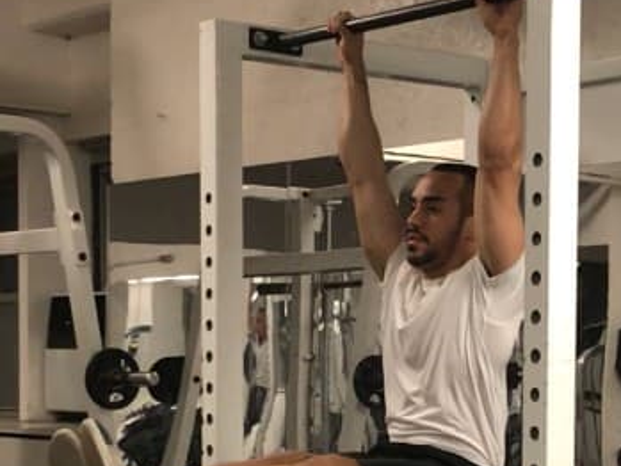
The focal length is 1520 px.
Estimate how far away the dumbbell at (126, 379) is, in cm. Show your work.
Edge pixels: (84, 374), (180, 388)
Real span ≈ 30.7 cm
Span in the image = √((180 - 84)² + (388 - 374)²) = 97 px
Depth = focal length · real span / span in the image = 1520 · 30.7 / 97 = 481.1 cm
